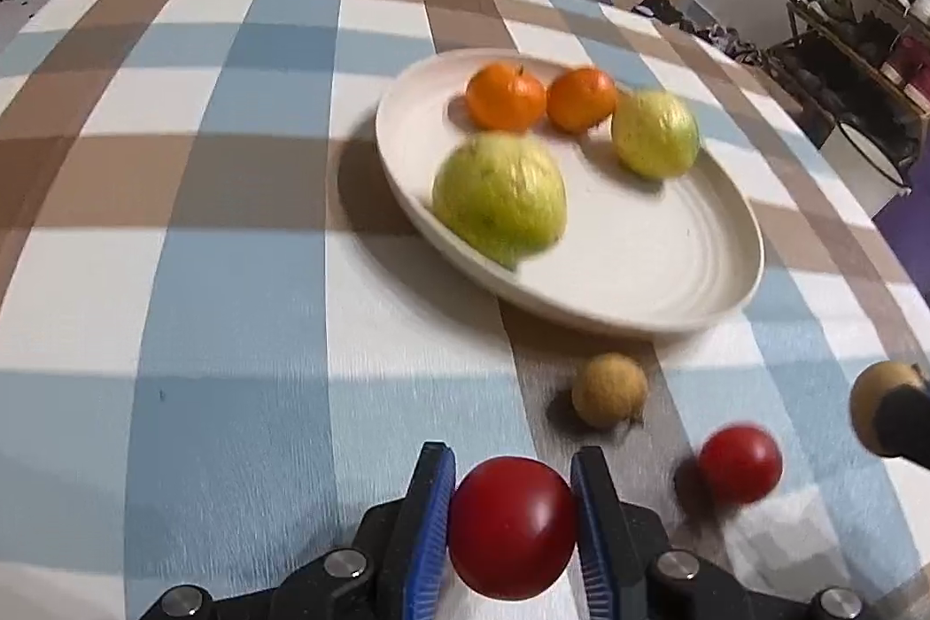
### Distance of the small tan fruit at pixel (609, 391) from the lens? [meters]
Around 0.174 m.

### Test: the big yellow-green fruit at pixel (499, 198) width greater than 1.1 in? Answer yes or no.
Yes.

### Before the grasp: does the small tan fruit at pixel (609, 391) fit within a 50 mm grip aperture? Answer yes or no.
Yes.

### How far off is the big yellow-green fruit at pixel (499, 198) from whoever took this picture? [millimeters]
Around 179 mm.

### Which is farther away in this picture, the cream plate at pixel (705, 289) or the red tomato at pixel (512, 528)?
The cream plate.

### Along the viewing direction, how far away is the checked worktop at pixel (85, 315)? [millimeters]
Around 144 mm.

